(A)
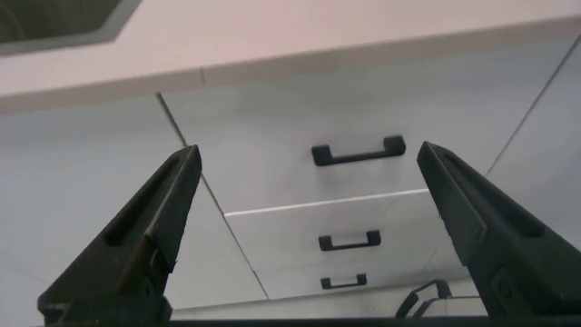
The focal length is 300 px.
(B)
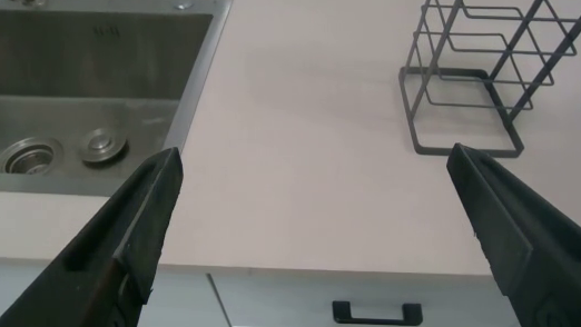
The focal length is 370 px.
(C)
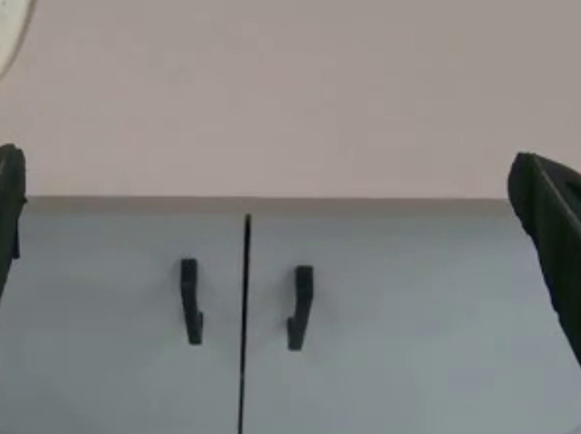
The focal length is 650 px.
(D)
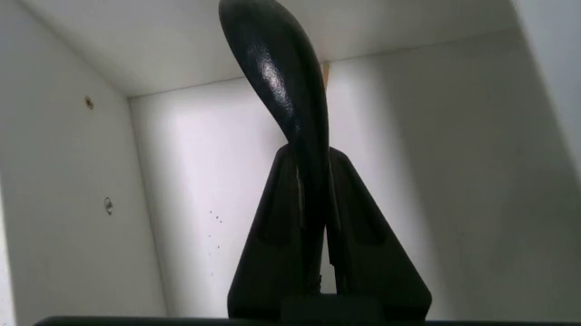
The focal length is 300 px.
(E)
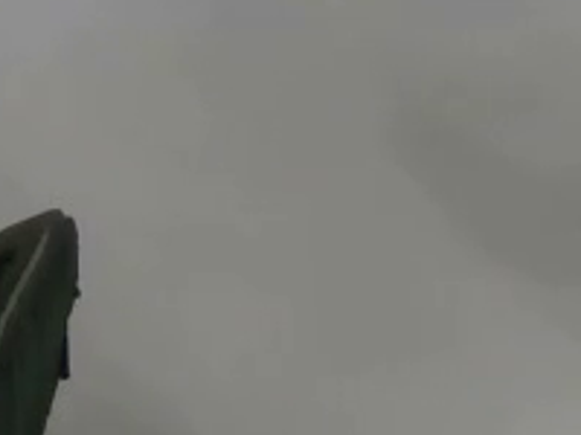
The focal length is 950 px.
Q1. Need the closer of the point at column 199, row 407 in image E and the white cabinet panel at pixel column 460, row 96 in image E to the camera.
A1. white cabinet panel at pixel column 460, row 96 in image E

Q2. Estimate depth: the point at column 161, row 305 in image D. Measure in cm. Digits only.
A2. 22.0

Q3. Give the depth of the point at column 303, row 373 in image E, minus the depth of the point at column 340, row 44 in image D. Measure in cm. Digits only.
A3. 9.8

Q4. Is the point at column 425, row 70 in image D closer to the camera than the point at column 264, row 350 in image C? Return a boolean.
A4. True

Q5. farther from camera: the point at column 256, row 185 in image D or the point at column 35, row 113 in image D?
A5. point at column 256, row 185 in image D

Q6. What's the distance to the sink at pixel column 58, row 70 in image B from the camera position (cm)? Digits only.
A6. 68.9

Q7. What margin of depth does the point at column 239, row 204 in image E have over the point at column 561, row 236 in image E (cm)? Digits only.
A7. 4.9

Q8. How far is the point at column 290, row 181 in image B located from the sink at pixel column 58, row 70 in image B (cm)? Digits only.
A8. 58.3

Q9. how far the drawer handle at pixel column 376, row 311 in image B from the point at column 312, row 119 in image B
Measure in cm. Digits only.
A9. 23.8

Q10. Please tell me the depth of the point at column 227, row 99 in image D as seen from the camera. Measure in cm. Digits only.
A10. 25.2

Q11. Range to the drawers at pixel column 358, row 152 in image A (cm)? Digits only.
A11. 33.8

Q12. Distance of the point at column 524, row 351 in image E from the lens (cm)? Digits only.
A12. 27.4

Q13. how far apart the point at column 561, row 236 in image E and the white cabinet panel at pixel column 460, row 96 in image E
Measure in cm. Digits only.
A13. 4.7

